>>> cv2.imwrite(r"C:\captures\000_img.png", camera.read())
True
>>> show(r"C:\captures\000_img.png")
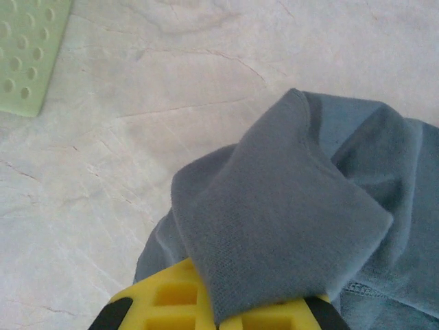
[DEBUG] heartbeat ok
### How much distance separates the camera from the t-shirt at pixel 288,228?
The depth is 2.9 in.

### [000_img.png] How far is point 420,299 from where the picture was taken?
Somewhere near 6.1 in.

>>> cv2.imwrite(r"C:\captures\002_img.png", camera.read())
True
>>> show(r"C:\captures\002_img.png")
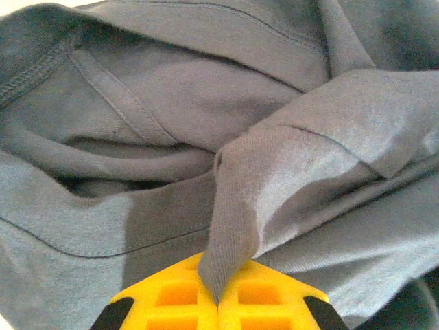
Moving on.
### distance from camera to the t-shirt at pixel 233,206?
I'd say 2.9 in.

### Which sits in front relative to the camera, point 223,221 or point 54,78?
That's point 223,221.

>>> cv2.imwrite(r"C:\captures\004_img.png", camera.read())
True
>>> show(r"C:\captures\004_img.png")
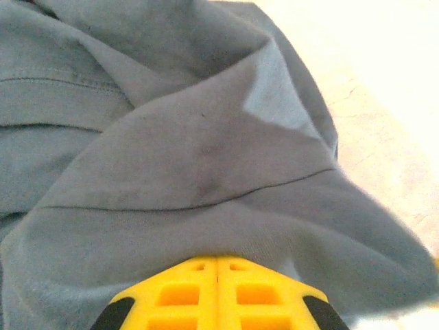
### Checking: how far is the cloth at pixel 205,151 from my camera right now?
About 5.1 in.

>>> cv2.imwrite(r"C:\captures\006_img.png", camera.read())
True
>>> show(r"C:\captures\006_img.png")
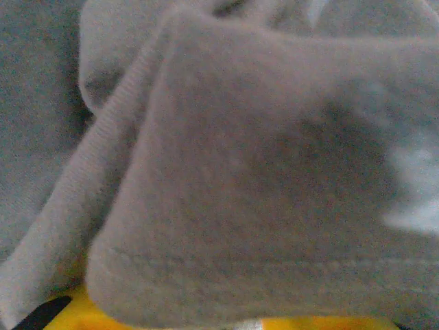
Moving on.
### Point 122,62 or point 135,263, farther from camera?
Point 122,62 is the more distant one.

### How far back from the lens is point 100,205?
Its depth is about 2.7 in.

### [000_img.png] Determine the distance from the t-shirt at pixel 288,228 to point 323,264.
It comes to 0.5 in.

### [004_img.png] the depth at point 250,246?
Estimated at 3.7 in.

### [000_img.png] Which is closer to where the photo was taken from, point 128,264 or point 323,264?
It's point 323,264.

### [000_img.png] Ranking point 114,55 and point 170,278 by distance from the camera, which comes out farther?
Point 114,55 is more distant.

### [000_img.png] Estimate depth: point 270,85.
I'd estimate 8.1 in.

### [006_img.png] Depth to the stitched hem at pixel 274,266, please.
2.4 in or so.

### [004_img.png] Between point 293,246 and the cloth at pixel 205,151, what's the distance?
Close to 2.3 in.

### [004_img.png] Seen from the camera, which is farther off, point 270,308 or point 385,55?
Point 385,55 is further away.

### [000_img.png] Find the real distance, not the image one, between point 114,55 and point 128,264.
6.4 in

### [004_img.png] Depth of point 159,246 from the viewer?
Roughly 3.8 in from the viewpoint.

